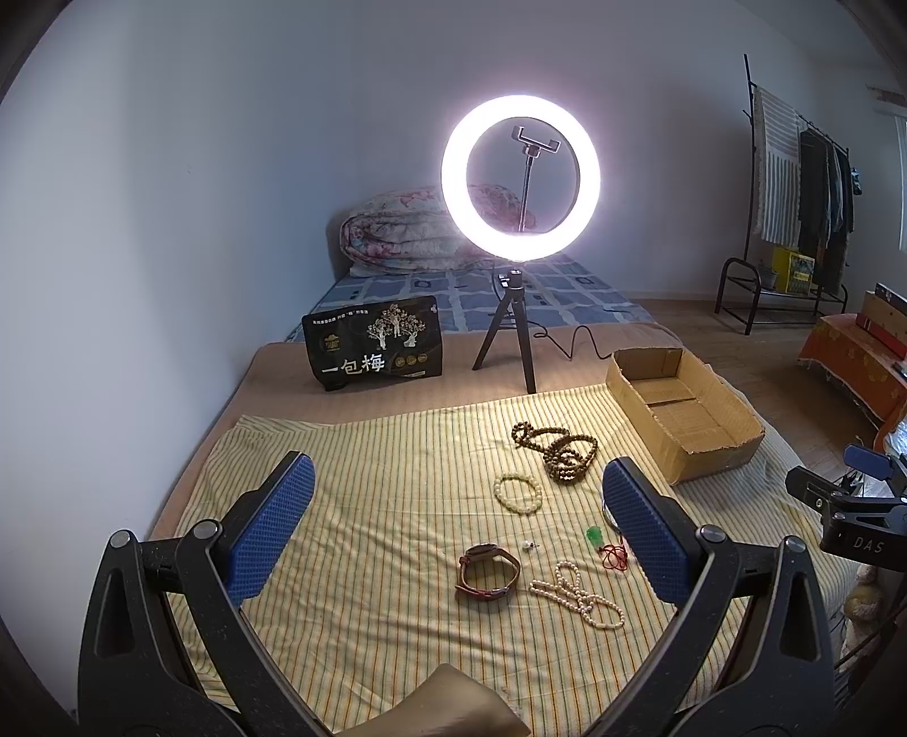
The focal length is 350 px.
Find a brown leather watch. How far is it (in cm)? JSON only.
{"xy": [487, 570], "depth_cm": 30.0}
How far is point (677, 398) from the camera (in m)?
0.510
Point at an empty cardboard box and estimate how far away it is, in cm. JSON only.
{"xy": [686, 413], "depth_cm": 47.5}
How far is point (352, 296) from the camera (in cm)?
111.3
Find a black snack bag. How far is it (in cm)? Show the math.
Location: (373, 343)
Opposite edges: (306, 353), (441, 334)
Size in the image = √((441 - 306)² + (353 - 334)²) = 136 px
Physical size ≈ 23.6 cm
Distance from the camera = focal length · physical size / size in the image = 350 · 23.6 / 136 = 60.7 cm
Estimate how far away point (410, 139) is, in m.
1.481
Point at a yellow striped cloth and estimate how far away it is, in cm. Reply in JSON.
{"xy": [369, 510], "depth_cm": 37.0}
